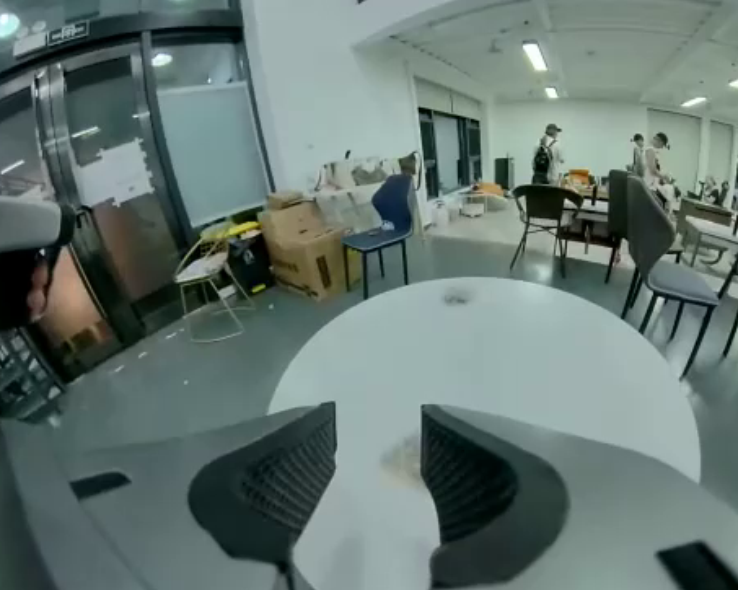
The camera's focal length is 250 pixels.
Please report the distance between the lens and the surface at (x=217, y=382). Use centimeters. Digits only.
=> 127.3
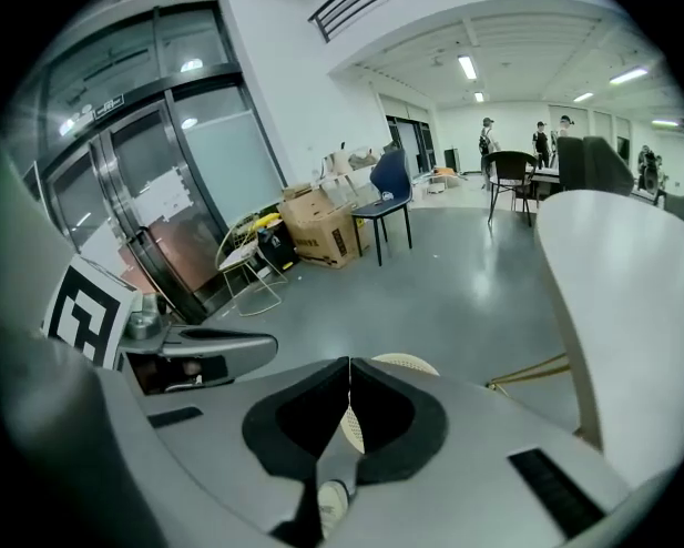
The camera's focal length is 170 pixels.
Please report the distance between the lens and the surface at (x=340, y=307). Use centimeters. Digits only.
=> 111.9
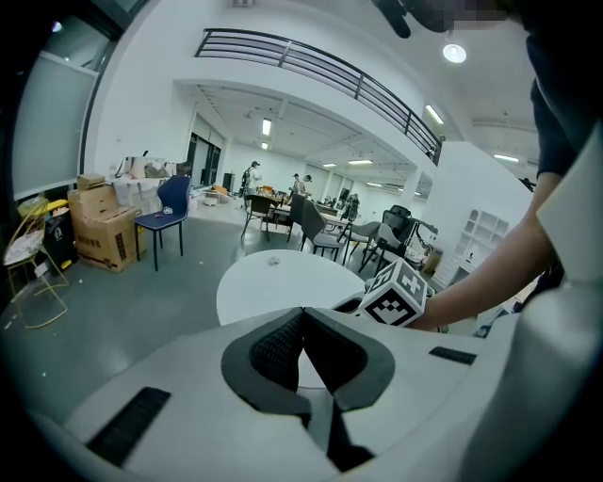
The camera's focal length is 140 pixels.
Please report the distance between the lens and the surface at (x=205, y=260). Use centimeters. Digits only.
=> 138.4
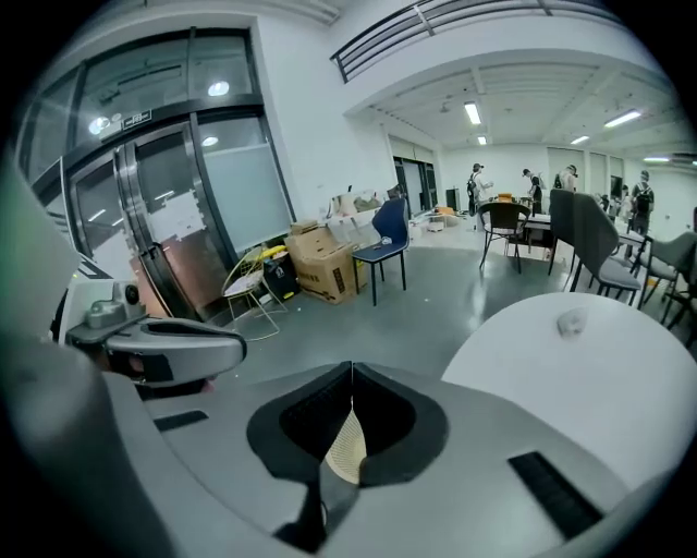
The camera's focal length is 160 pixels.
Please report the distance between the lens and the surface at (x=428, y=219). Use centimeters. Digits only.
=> 444.9
